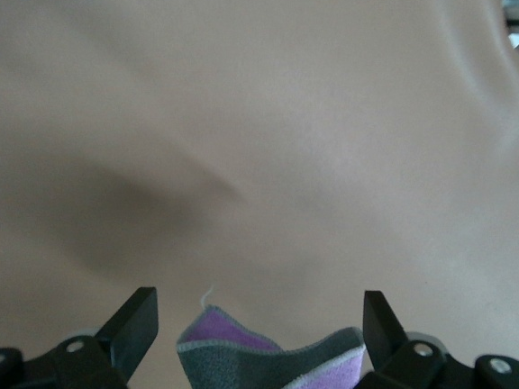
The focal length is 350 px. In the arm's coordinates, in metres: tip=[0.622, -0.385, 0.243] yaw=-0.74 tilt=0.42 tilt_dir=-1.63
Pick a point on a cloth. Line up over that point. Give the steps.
Cloth: at (224, 356)
Spot straight below the gripper: (211, 149)
Offset right in the image ≈ -0.019 m (measured parallel to the ground, though from here the point appears right of the landing spot)
Offset up in the image ≈ -0.066 m
Image right, in the arm's axes = (cos(yaw), sin(yaw)) = (cos(-0.74), sin(-0.74)) = (0.738, -0.674)
Image up, in the arm's axes = (-sin(yaw), cos(yaw)) = (0.674, 0.738)
Move = offset right * image right + offset up * image up = -0.019 * (0.738, -0.674) + (-0.066) * (0.674, 0.738) = (-0.059, -0.036) m
New position = tip + move = (0.622, -0.385) + (-0.059, -0.036) = (0.563, -0.421) m
Distance to move = sqrt((-0.059)^2 + (-0.036)^2) = 0.069 m
Already lined up (within 0.02 m)? 0.069 >= 0.02, so no
